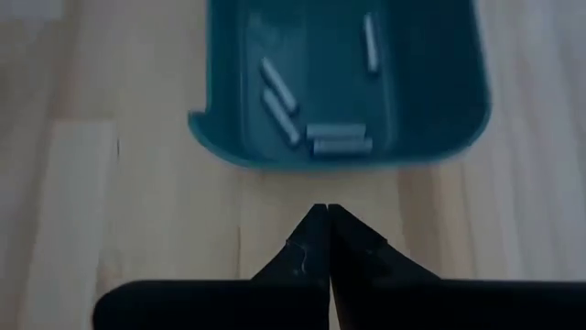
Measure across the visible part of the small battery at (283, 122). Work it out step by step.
Real size ≈ 4.6 cm
Endpoints: (264, 90), (297, 144)
Size in the image = √((297 - 264)² + (144 - 90)²) = 63 px
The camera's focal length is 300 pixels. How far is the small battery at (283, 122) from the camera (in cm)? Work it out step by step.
Depth = focal length · real size / size in the image = 300 · 4.6 / 63 = 21.9 cm
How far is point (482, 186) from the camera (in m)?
0.214
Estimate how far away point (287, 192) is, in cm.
20.6
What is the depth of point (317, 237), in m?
0.078
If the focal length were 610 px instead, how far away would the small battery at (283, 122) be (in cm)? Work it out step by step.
Depth = focal length · real size / size in the image = 610 · 4.6 / 63 = 44.5 cm
